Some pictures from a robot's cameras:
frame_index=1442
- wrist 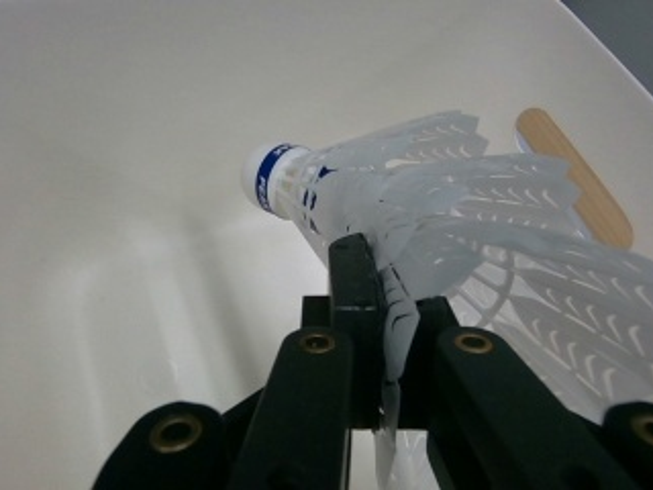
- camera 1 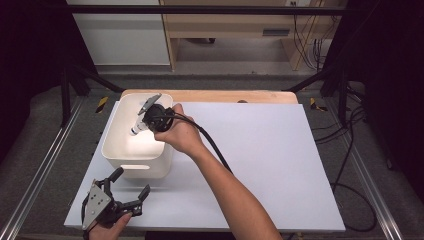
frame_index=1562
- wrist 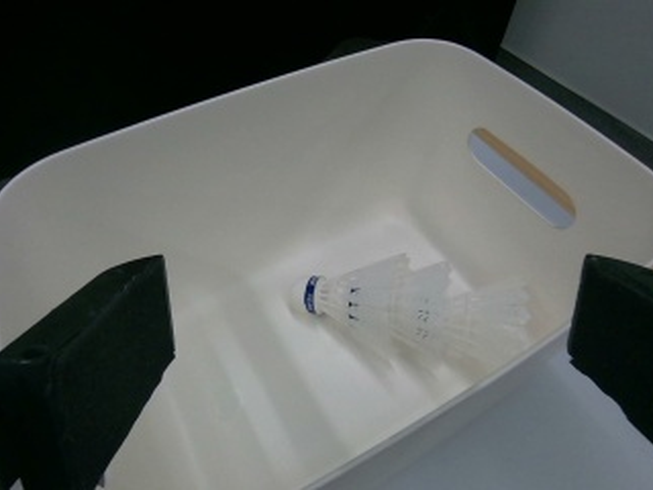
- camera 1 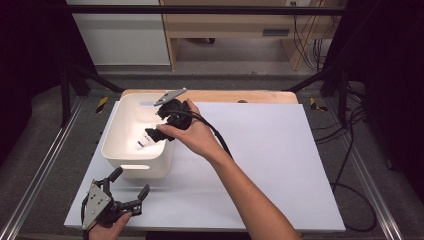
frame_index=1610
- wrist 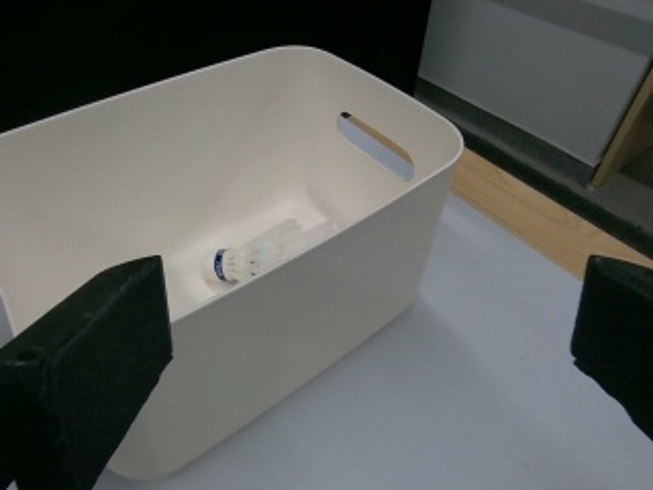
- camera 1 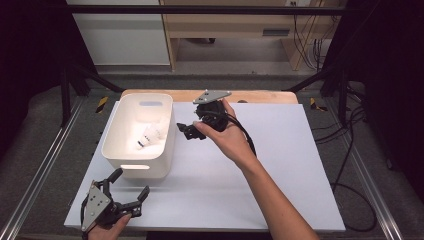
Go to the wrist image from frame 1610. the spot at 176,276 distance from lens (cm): 36.0
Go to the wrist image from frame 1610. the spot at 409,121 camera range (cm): 28.2
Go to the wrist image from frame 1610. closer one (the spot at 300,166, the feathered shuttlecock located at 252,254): feathered shuttlecock located at 252,254
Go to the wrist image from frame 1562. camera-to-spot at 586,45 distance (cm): 127.6
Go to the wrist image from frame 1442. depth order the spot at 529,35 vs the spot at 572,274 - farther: spot at 529,35
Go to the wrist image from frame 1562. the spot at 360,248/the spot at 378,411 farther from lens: spot at 360,248
